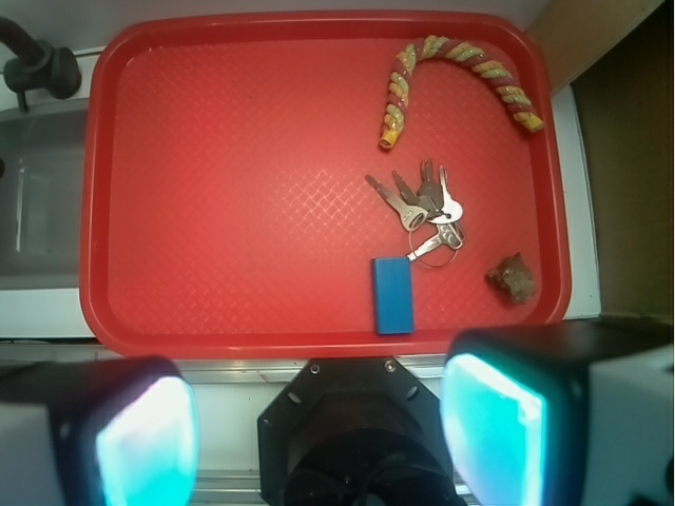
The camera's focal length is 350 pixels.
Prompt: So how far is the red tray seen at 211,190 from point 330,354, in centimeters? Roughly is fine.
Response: 17 cm

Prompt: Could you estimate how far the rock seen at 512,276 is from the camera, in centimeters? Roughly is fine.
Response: 26 cm

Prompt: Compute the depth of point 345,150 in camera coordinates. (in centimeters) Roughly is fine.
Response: 30 cm

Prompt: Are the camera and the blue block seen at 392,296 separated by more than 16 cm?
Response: yep

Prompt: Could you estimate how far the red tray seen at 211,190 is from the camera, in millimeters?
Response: 294 mm

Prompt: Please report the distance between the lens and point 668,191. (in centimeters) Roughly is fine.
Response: 23 cm

